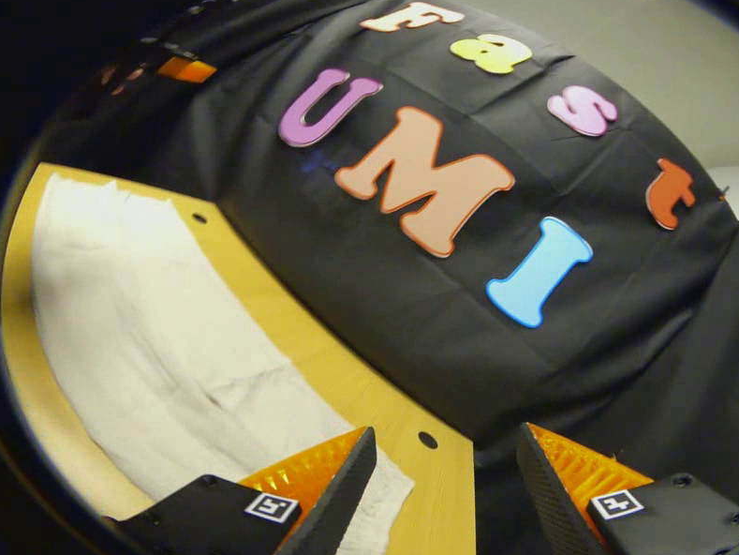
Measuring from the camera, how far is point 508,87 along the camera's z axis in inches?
25.93

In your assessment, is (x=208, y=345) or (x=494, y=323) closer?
(x=208, y=345)

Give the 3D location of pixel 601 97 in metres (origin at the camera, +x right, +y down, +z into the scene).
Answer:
(0.675, -0.705, 0.592)

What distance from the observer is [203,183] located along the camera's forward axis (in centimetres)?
99.7

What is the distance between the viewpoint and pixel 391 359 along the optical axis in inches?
31.49

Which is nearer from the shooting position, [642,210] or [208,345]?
[208,345]

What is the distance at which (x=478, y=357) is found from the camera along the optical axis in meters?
0.71

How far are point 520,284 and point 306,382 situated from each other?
0.57m

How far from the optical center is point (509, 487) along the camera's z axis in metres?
0.59

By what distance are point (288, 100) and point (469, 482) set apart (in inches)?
51.59

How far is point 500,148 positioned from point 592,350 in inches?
26.77

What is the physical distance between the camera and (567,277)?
67.0cm

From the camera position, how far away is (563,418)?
0.64m

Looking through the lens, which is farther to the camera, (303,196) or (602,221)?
(303,196)

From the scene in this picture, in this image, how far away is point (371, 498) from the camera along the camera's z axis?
0.31 m

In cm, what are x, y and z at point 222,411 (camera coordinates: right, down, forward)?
(-19.1, 17.1, 30.4)

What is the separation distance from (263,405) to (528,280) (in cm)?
67.6

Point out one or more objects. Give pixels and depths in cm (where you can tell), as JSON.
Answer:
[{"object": "trousers", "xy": [155, 341]}, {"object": "yellow wooden table", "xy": [427, 529], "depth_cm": 29.5}]
